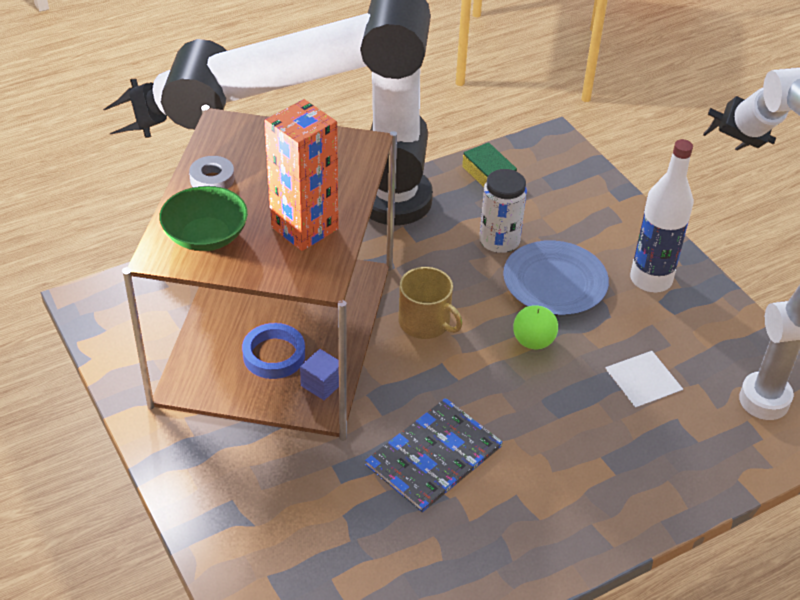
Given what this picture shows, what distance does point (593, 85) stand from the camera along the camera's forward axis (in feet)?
12.316

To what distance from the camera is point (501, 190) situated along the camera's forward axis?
2.155 meters

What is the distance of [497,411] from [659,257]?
409 millimetres

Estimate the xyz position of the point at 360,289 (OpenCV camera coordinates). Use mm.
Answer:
(-69, -18, 2164)

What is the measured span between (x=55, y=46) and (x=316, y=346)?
215.4 centimetres

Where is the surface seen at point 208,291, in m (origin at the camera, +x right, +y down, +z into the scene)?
(-0.332, -0.015, 2.150)

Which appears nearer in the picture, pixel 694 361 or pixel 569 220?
pixel 694 361

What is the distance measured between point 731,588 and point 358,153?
4.119 ft

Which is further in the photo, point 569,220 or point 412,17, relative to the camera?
point 569,220

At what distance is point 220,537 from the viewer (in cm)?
181.4

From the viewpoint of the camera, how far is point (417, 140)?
2.219 metres

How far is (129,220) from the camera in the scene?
3.273m

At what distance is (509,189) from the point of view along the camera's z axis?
2.157 m

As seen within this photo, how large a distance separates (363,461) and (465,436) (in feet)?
0.541

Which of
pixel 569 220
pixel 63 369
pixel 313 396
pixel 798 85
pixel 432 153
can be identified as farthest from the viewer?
pixel 432 153

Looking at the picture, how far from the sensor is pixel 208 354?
2.048 m

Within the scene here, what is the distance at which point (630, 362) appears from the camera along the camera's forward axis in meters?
2.074
